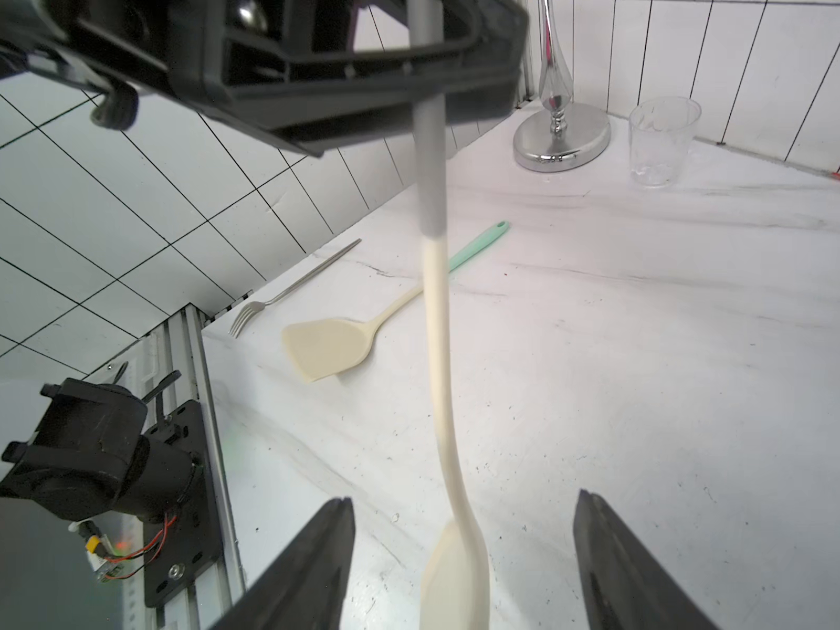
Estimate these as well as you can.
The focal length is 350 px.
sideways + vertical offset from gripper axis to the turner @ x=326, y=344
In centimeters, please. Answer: 16.0 cm left, 12.3 cm down
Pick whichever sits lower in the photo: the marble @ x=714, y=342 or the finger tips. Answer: the finger tips
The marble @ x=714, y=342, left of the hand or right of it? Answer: right
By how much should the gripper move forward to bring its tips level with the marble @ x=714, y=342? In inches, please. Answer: 8.5 in
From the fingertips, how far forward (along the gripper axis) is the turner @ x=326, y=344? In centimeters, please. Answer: 28.8 cm
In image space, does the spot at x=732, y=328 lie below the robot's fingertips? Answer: no
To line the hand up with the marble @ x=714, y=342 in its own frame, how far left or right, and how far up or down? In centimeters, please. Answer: 22.9 cm right, 7.6 cm down
